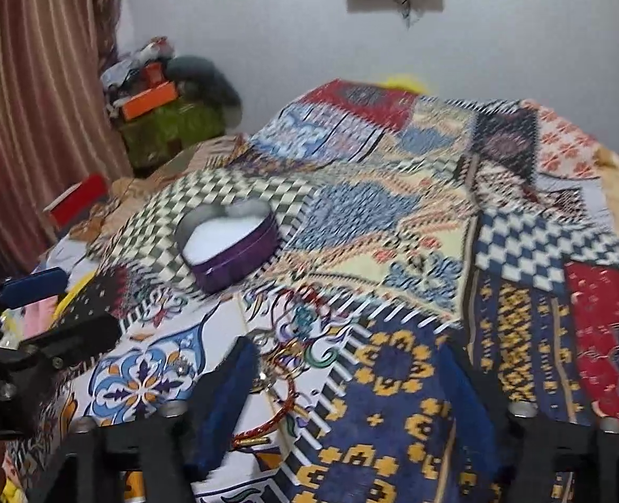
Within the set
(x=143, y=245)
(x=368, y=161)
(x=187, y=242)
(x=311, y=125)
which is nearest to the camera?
(x=187, y=242)

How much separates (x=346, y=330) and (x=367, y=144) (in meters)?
0.474

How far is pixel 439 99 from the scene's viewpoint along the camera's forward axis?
25.55 inches

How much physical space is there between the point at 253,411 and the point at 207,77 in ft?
5.635

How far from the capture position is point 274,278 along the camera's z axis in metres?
0.233

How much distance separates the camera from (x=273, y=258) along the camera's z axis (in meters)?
0.294

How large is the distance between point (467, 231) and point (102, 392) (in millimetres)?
289

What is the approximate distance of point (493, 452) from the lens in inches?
2.24

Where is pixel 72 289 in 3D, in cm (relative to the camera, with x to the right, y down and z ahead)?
(-54.6, 7.9, 60.1)

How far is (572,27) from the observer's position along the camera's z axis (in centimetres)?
72.7

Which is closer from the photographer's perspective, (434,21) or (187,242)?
(187,242)

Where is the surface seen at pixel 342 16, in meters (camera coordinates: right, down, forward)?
(0.117, -1.040, 1.168)

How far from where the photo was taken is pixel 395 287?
201 millimetres

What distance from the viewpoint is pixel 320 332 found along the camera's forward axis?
18.8 cm

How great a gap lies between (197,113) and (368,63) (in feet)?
2.991

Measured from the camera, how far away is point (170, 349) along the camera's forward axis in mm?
189

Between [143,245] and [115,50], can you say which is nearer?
[143,245]

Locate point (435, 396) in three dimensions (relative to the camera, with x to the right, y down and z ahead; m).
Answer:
(0.058, 0.069, 0.136)

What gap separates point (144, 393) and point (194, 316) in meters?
0.070

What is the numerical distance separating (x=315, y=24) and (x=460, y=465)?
5.259 ft

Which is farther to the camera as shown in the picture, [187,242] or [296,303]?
[187,242]

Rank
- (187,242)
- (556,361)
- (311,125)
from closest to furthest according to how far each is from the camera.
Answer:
1. (556,361)
2. (187,242)
3. (311,125)

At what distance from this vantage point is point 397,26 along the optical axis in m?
1.104
